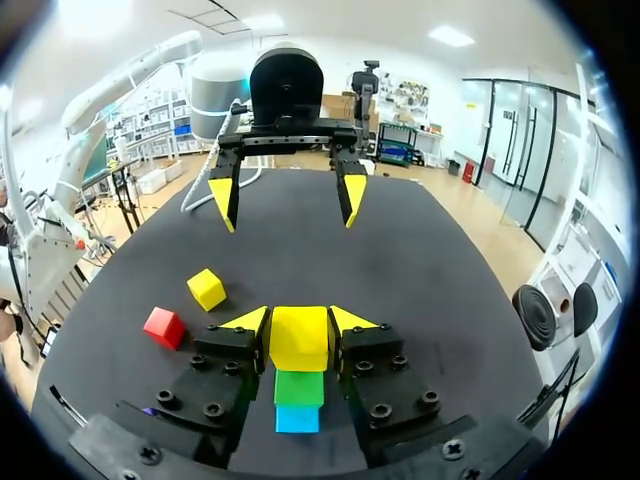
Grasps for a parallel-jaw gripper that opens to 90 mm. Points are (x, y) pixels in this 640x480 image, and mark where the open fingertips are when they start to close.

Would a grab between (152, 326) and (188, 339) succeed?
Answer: Yes

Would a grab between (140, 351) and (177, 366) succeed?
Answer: No

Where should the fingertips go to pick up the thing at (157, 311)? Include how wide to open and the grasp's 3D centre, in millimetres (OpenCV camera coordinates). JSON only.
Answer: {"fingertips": [[142, 339], [198, 331]], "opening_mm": 71, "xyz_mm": [-142, 108, 165]}

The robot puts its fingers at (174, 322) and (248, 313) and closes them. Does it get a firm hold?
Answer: No

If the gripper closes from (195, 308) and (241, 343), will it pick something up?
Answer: No

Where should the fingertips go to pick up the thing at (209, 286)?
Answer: [[177, 296], [244, 291]]

